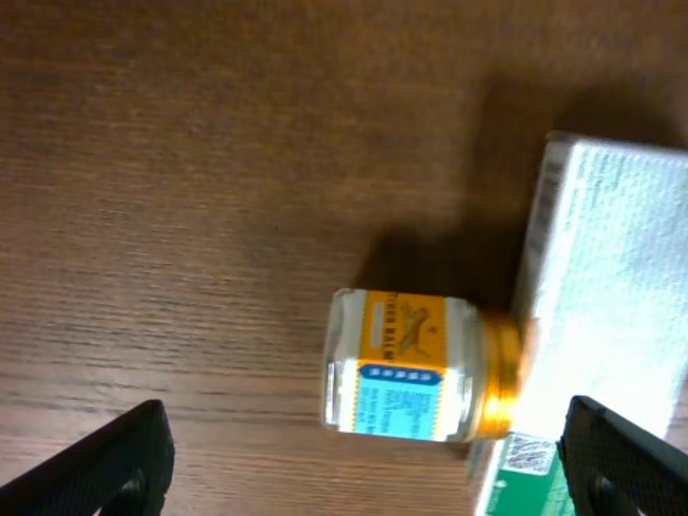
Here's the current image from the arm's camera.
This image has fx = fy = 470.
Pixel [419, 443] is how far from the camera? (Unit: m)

0.177 m

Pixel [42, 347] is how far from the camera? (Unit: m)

0.176 m

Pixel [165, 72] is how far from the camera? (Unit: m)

0.145 m

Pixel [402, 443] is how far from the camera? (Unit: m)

0.177 m

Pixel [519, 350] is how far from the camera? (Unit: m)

0.135 m

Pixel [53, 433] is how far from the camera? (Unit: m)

0.187 m

